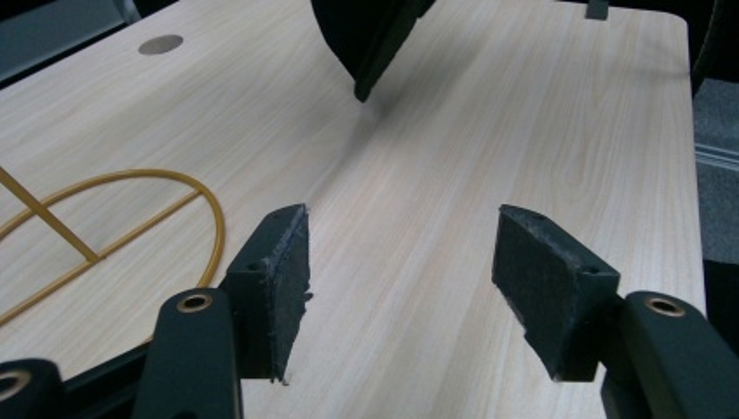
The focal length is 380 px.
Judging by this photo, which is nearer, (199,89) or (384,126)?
(384,126)

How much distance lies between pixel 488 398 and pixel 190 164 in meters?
0.253

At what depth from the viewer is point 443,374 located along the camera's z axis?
0.577ft

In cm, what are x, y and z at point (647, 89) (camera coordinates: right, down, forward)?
(23.4, -10.1, 31.6)

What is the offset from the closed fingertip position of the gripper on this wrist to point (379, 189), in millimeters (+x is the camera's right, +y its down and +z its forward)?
(-3, -21, 144)

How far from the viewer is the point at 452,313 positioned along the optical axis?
7.69 inches

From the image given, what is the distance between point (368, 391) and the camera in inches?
6.81

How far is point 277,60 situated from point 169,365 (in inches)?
15.12

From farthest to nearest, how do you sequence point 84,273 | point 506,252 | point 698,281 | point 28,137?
point 28,137, point 84,273, point 698,281, point 506,252

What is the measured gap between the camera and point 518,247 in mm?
90

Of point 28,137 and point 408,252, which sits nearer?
point 408,252

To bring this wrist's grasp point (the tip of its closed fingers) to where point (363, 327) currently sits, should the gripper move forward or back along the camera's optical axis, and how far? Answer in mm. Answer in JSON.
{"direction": "forward", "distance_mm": 80}

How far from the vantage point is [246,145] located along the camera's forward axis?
0.979 feet

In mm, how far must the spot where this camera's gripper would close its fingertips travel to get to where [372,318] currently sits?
97

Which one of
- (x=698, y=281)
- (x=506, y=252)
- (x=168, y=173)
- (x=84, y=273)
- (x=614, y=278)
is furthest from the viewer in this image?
(x=168, y=173)

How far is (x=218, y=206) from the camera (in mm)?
253

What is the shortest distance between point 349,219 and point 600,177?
170mm

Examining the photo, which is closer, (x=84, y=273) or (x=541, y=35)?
(x=84, y=273)

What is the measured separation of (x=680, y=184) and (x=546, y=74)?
0.489 feet

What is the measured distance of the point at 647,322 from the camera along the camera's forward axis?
6.2 cm

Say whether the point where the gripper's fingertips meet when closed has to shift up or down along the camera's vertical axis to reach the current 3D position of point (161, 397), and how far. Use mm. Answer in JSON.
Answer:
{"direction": "down", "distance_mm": 17}

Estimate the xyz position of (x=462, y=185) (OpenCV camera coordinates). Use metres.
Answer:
(0.062, -0.016, 0.255)

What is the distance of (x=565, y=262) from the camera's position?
7.4 cm

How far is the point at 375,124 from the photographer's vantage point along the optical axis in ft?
1.001

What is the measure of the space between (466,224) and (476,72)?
0.597 ft

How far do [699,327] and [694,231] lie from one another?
0.689ft

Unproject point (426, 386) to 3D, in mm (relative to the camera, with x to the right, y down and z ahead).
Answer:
(26, 81, 173)
